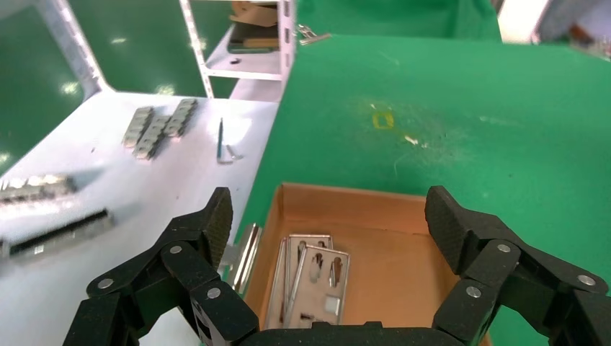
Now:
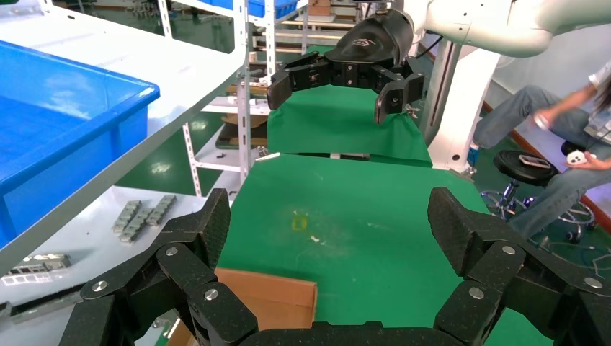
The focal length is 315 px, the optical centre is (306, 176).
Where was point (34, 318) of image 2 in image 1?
[43, 259]
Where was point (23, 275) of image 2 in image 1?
[19, 205]
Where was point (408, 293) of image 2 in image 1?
[571, 210]
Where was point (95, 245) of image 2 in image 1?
[104, 164]
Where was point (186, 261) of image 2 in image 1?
on the gripper
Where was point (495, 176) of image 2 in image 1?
hidden
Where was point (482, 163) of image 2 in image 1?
hidden
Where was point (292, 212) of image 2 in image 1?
[369, 105]
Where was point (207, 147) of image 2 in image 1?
[217, 52]
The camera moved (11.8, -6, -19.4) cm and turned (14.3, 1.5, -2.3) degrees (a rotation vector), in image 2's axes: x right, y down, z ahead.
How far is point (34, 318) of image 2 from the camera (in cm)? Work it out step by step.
Match in image 1: (43, 259)
Lens distortion: small
With the camera's turn undone = (43, 259) rotated by (-14.3, -1.5, 2.3) degrees = (-5, 342)
Disparity in x = -5 - 34 = -39 px
Pixels from centre = -5 - 306 = -311 px
Depth = (focal length * move right - pixels from centre * move ahead) / disparity = (315 * 11.8 - (-311) * (-19.4)) / (-39) = (3717 - 6033.4) / (-39) = -2316.4 / (-39) = 59.4 cm
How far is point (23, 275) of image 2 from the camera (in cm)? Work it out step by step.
Match in image 1: (19, 205)
Lens distortion: small
With the camera's turn undone = (19, 205) rotated by (-14.3, -1.5, 2.3) degrees = (-15, 277)
Disparity in x = -15 - 23 = -38 px
Pixels from centre = -15 - 306 = -321 px
Depth = (focal length * move right - pixels from centre * move ahead) / disparity = (315 * 11.8 - (-321) * (-19.4)) / (-38) = (3717 - 6227.4) / (-38) = -2510.4 / (-38) = 66.1 cm
